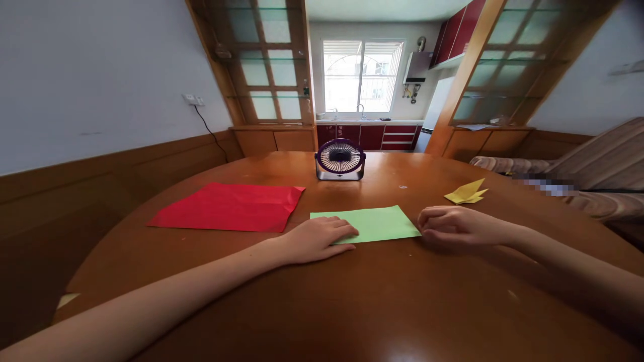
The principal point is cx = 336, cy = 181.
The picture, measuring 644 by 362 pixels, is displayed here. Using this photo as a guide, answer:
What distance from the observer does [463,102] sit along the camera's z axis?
5.397 ft

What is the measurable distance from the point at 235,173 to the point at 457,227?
691 mm

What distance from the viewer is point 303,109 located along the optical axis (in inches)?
69.15

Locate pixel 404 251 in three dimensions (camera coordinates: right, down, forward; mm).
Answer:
(117, 159, 276)

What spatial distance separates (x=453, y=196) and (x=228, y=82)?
88.39 inches

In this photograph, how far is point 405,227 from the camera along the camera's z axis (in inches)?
12.55

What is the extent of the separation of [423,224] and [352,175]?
0.32 meters

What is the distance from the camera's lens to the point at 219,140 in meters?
1.52

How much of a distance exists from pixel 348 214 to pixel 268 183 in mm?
310

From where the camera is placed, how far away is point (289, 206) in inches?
15.76

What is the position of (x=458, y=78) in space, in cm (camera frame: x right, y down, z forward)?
(120.1, -136.3, 158.1)

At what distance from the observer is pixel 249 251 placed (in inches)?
8.70

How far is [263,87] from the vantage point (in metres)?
1.65

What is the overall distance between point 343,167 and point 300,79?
5.536ft

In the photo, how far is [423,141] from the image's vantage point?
2587 mm

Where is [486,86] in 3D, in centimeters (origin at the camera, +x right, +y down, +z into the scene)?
(149.0, -126.8, 159.9)

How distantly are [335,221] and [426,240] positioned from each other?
0.580 feet

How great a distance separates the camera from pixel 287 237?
0.795 feet

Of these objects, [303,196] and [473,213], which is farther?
[303,196]
